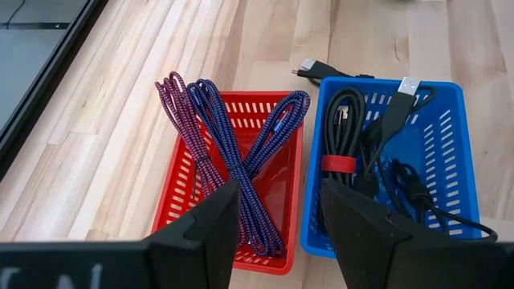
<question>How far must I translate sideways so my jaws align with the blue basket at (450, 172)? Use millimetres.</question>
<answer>140 millimetres to the right.</answer>
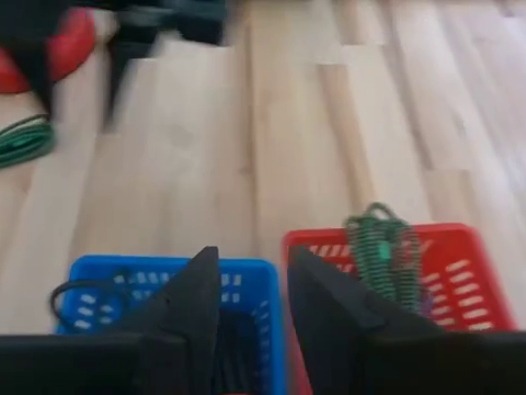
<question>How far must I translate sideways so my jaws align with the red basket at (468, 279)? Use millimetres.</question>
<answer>130 millimetres to the right.</answer>
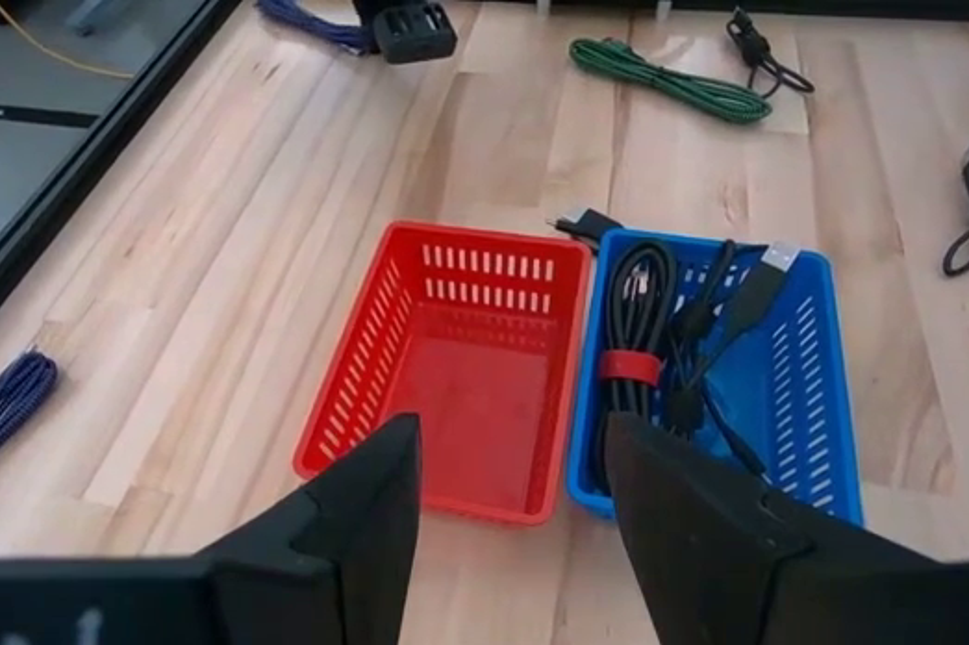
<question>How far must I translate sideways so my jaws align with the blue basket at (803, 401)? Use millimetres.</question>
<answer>152 millimetres to the right.</answer>
